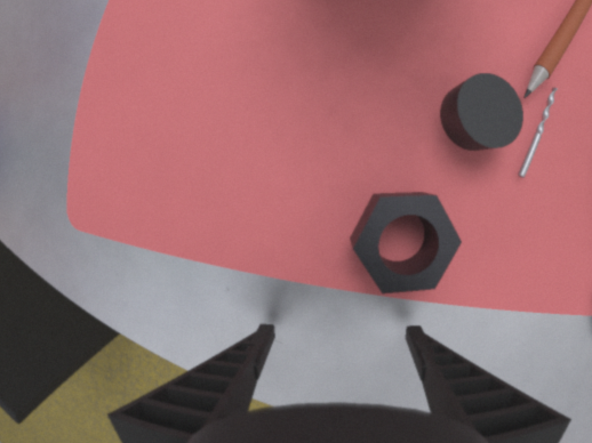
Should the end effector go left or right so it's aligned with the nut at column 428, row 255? right
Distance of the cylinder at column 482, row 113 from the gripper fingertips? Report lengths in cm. 11.4 cm
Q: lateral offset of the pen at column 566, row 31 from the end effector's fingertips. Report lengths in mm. right 122 mm
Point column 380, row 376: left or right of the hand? right
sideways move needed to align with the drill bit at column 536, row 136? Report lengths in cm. right 9.8 cm
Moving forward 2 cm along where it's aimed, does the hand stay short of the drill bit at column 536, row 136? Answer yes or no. no
